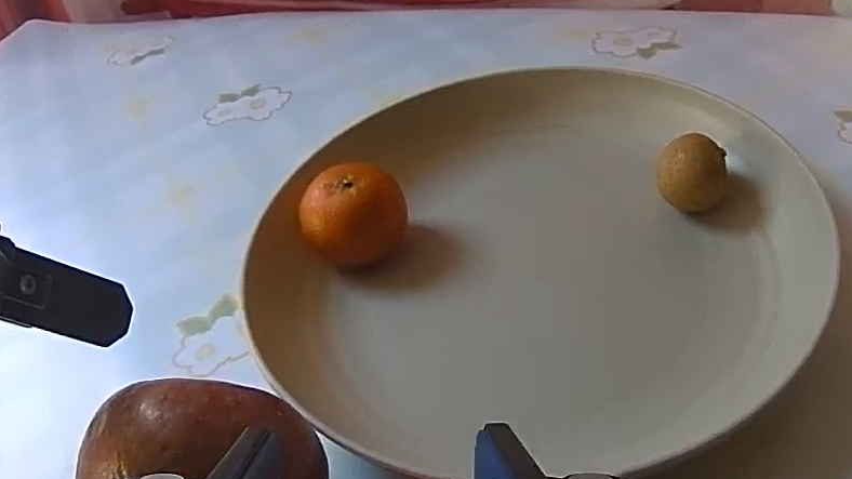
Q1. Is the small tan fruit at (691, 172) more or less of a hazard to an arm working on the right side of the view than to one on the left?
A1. more

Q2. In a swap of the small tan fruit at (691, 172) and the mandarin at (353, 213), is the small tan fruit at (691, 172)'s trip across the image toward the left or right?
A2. left

